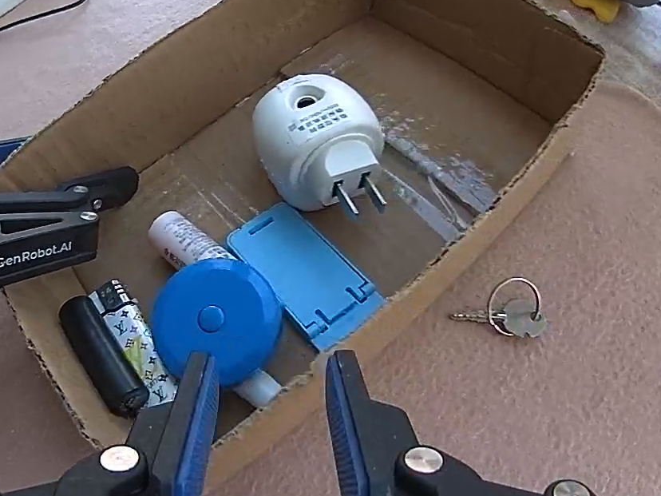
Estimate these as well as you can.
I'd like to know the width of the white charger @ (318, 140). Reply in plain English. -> The white charger @ (318, 140): about 5.4 cm.
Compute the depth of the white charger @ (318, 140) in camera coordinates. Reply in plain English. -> Roughly 18.9 cm from the viewpoint.
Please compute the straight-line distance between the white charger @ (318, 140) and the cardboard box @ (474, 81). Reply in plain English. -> About 12.7 cm.
